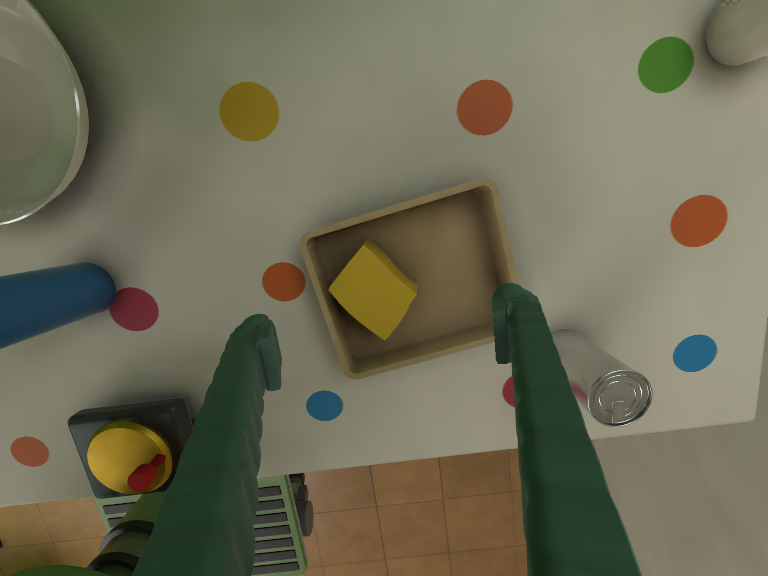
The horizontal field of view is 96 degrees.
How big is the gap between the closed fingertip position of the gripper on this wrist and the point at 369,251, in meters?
0.164

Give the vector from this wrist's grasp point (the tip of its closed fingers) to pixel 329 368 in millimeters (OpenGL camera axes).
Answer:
(-76, -85, -244)

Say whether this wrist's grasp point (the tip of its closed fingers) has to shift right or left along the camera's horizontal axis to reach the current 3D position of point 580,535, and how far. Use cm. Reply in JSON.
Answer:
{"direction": "right", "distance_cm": 3.6}

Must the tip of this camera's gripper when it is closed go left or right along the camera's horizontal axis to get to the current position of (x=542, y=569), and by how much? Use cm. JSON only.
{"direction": "right", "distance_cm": 2.7}

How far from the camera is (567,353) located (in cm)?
41.1

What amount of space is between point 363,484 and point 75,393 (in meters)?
1.298

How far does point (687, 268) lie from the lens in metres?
0.444

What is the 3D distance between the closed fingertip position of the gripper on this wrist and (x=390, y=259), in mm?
214

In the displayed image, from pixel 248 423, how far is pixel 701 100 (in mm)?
567

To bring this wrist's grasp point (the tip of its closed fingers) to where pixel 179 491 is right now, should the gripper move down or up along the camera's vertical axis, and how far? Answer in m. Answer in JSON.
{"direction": "down", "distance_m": 0.026}

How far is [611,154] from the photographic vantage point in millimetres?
413

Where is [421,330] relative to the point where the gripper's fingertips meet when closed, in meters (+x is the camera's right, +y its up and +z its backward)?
(0.049, -0.030, -0.226)

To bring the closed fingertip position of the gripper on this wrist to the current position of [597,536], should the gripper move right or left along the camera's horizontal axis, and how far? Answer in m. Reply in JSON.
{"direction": "right", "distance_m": 0.039}

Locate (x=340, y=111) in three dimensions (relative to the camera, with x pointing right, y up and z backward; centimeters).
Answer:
(-5.1, 20.6, -40.3)

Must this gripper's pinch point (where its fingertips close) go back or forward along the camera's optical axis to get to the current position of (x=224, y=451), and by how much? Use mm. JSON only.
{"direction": "back", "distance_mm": 129}

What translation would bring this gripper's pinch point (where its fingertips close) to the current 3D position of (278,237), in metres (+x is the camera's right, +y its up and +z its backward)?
(-0.134, 0.090, -0.203)

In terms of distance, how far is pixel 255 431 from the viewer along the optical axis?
133 millimetres

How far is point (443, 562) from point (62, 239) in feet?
6.263

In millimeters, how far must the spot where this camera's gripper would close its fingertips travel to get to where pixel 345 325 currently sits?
230

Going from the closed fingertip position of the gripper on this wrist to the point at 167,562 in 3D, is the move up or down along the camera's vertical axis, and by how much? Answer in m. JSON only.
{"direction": "down", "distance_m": 0.029}
